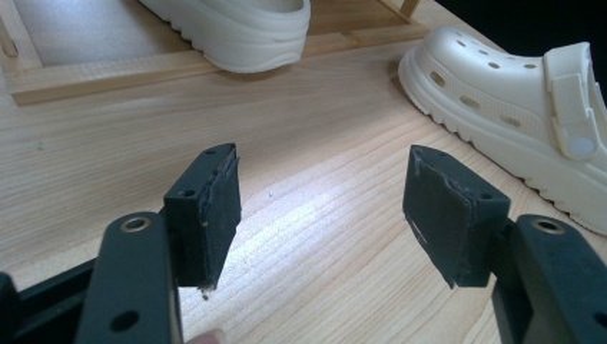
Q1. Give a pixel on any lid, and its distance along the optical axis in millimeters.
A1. Not in view

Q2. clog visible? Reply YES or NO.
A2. YES

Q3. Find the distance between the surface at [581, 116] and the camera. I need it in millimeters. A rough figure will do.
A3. 240 millimeters

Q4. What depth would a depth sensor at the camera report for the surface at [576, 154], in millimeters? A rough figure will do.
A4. 251 millimeters

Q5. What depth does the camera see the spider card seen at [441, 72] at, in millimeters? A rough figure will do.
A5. Not in frame

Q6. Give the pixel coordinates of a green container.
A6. Can't see any green container

